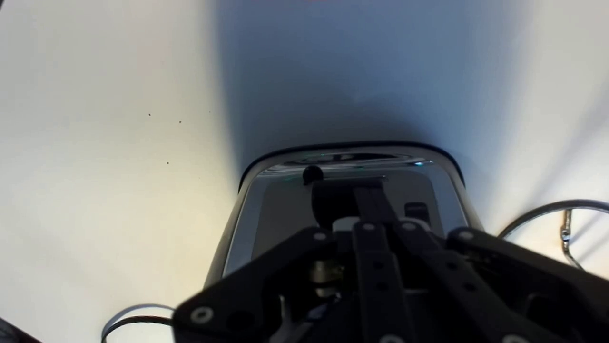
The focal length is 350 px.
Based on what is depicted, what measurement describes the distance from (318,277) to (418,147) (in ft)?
0.54

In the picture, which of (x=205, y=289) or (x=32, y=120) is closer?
(x=205, y=289)

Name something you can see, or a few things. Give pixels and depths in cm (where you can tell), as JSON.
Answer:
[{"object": "buttons", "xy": [417, 210], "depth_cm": 18.5}, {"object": "round stud", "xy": [312, 175]}]

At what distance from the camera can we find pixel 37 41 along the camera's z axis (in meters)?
0.26

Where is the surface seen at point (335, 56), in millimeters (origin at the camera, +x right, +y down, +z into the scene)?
(20, -82, 244)

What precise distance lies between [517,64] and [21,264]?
49.1 cm

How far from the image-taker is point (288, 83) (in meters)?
0.26

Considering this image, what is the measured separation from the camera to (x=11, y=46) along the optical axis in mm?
267

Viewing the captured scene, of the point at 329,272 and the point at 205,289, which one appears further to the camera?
the point at 329,272

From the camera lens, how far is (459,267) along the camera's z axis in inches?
3.82

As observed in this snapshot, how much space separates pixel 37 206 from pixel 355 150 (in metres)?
0.31

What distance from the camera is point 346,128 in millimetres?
265

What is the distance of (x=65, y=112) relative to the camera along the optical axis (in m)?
0.29

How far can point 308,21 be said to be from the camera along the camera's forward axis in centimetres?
23.6

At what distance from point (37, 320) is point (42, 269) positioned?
0.283 feet

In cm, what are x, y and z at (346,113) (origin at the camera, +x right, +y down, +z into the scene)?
(3.0, -4.5, 26.0)

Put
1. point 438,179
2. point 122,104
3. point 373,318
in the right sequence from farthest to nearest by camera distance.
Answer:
point 122,104
point 438,179
point 373,318

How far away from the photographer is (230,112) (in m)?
0.27
